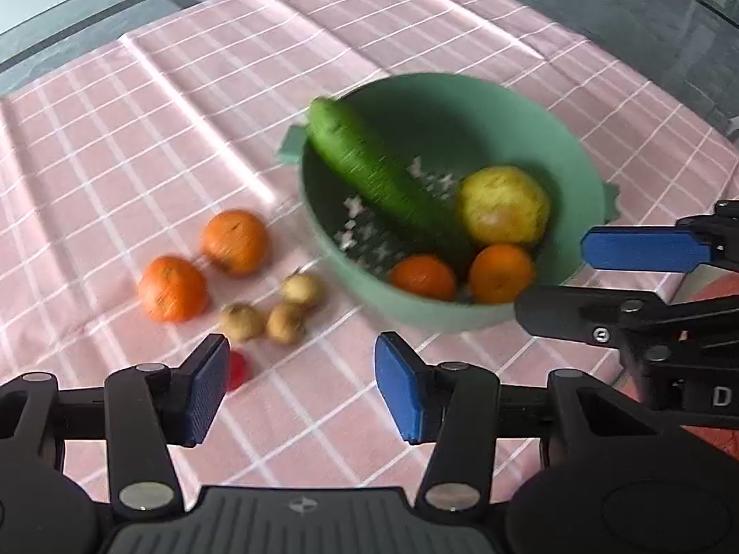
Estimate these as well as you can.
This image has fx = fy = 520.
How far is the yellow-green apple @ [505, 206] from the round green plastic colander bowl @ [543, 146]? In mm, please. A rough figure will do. 69
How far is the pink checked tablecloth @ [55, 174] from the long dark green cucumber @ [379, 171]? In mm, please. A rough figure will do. 295
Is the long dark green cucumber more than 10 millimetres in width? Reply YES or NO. YES
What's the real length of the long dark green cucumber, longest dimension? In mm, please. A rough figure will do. 141
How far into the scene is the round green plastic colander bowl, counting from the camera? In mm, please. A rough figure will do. 345
